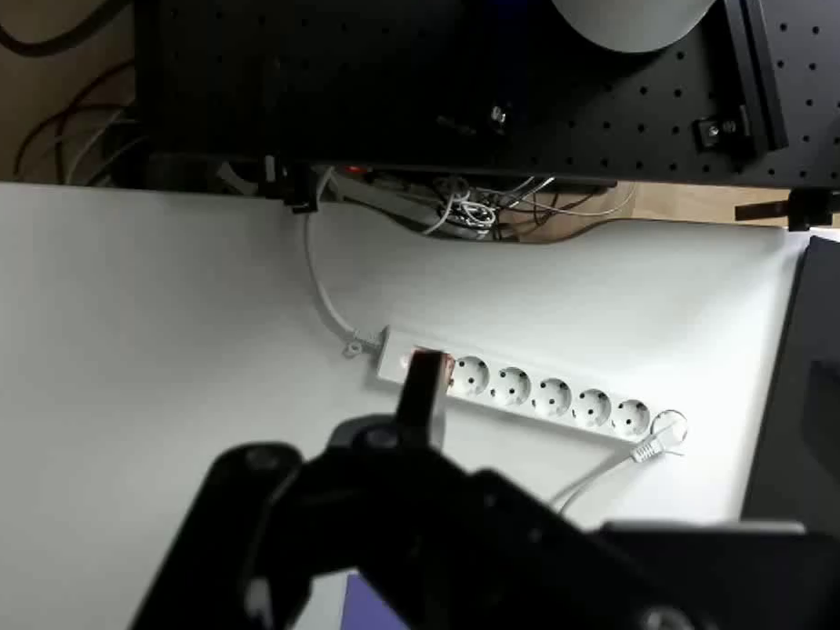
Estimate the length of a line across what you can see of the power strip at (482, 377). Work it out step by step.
Real size ≈ 27.6 cm
Endpoints: (381, 352), (651, 420)
Size in pixels = sqrt((651 - 381)^2 + (420 - 352)^2) = 278 px
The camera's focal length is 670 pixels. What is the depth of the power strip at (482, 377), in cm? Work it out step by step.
Distance from the camera = focal length * real size / size in pixels = 670 * 27.6 / 278 = 66.5 cm
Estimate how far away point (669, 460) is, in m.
0.719
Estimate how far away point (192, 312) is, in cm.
62.2
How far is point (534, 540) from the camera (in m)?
0.085
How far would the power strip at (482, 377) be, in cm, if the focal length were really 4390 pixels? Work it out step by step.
Distance from the camera = focal length * real size / size in pixels = 4390 * 27.6 / 278 = 435.8 cm
